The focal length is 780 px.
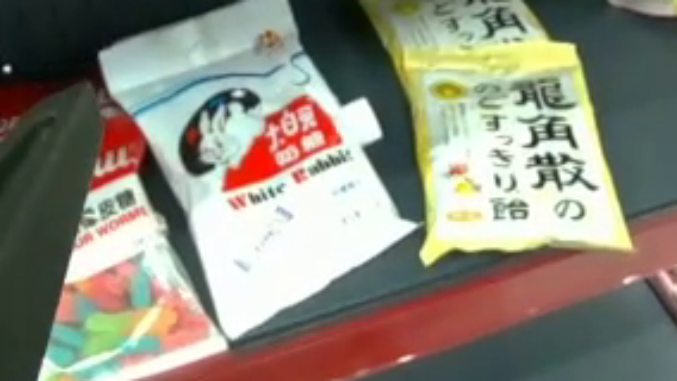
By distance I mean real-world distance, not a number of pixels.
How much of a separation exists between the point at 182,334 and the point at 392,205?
0.153m

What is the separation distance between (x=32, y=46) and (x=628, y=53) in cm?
46.9

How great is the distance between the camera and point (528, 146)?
0.526 m

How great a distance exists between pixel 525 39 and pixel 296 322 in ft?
0.964

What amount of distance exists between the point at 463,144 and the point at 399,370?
0.410 meters

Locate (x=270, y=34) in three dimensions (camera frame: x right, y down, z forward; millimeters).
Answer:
(-48, -112, 557)

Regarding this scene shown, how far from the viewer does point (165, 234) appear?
0.497m

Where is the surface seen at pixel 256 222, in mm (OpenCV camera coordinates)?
(-49, 20, 478)

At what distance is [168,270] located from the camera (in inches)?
18.30

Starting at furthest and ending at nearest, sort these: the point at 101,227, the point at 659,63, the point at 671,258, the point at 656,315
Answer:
the point at 656,315 → the point at 659,63 → the point at 671,258 → the point at 101,227

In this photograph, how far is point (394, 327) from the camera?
482mm

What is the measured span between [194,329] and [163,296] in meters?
0.027

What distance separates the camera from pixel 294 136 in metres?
0.506

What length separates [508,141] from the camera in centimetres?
52.7

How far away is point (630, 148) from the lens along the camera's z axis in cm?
55.7

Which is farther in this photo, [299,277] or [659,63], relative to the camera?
[659,63]

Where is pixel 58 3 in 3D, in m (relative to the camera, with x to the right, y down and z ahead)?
(-0.207, -0.138, 0.574)

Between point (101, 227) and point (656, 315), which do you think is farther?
point (656, 315)

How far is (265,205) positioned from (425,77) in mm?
170

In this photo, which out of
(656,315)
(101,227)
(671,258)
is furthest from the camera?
(656,315)

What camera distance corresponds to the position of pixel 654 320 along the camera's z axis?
0.900 m

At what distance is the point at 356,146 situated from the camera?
0.514 m
